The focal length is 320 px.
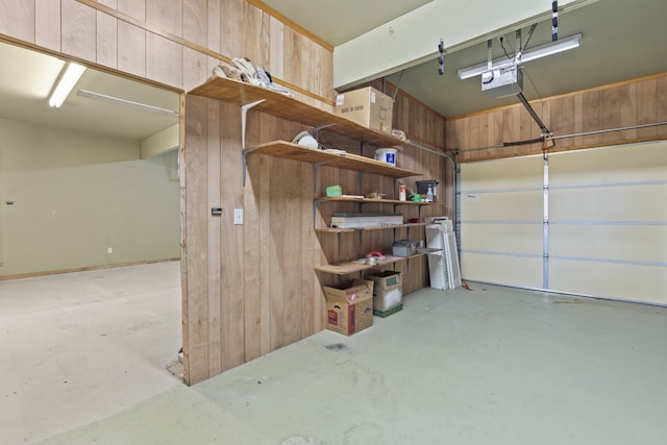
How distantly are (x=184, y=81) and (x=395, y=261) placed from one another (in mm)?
2555

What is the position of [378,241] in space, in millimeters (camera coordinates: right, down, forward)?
(569, 235, 3984)

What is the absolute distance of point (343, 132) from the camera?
3186 mm

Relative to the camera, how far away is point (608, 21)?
2838 mm

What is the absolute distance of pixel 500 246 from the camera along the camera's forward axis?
5.24 meters

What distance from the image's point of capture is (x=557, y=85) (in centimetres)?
427

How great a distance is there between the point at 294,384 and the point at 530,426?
4.67 ft

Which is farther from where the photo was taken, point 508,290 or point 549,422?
point 508,290

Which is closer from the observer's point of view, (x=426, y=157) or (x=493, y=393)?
(x=493, y=393)

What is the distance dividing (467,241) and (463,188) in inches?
37.1

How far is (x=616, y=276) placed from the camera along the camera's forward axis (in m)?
4.34

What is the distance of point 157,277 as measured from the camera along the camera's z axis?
5.92 m

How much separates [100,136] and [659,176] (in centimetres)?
961

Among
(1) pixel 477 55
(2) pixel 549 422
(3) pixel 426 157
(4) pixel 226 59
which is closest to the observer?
(2) pixel 549 422

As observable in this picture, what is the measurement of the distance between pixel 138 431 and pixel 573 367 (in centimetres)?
298

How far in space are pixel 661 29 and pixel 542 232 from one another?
2721 mm

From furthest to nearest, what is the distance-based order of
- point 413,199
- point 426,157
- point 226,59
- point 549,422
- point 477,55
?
point 426,157, point 413,199, point 477,55, point 226,59, point 549,422

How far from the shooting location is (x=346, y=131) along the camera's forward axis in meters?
3.13

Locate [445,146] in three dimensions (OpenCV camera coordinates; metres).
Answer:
(2.01, -1.36, 5.68)

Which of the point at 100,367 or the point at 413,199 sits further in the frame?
the point at 413,199

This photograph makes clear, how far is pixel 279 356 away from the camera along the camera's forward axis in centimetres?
259

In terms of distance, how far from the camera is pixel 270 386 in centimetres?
215

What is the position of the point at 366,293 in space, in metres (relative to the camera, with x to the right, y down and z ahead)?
(0.33, 0.72, 3.23)
